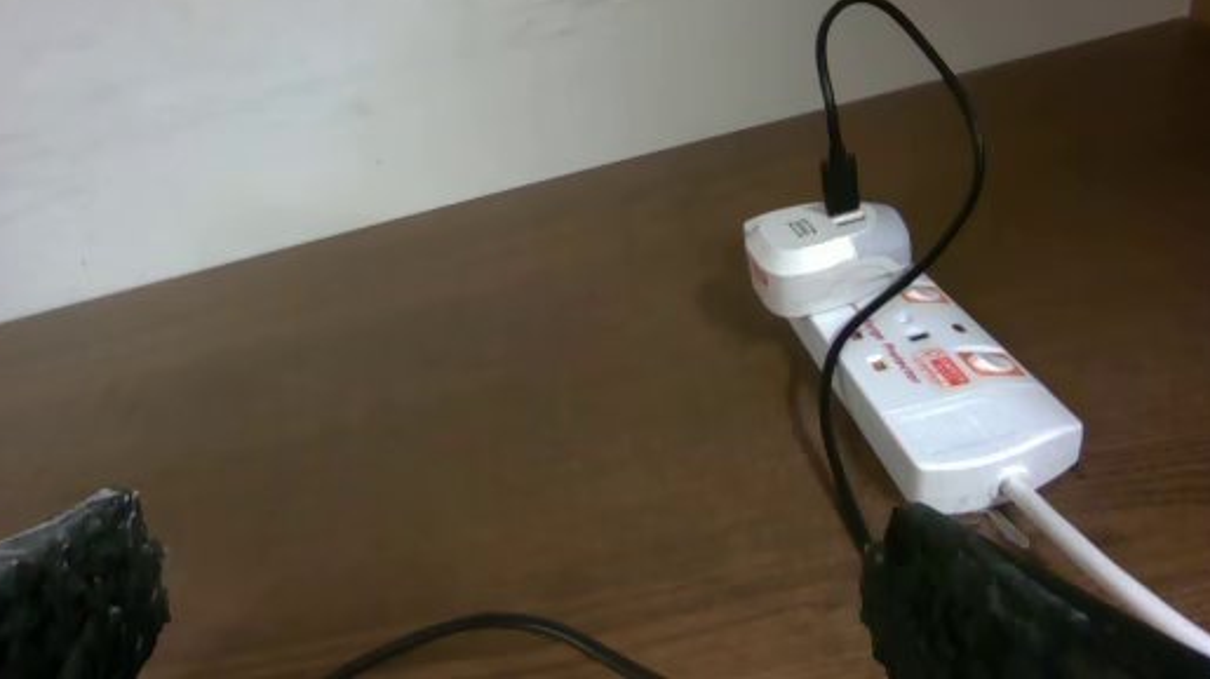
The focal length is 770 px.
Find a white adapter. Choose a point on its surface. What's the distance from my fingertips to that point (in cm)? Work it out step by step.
Where the fingertips would meet: pixel (517, 534), depth ~ 9.5 cm
White adapter: pixel (825, 259), depth ~ 34.4 cm
Forward = object depth - fingertip depth = 34.4 - 9.5 = 24.9 cm
Right of the fingertips ~ 13.9 cm
Down from the fingertips ~ -3.2 cm
Straight-line distance = sqrt(forward**2 + right**2 + down**2) = sqrt(24.9**2 + 13.9**2 + (-3.2)**2) = 28.7 cm
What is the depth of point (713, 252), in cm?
47.4
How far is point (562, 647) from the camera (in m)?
0.27
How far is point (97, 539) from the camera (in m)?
0.08
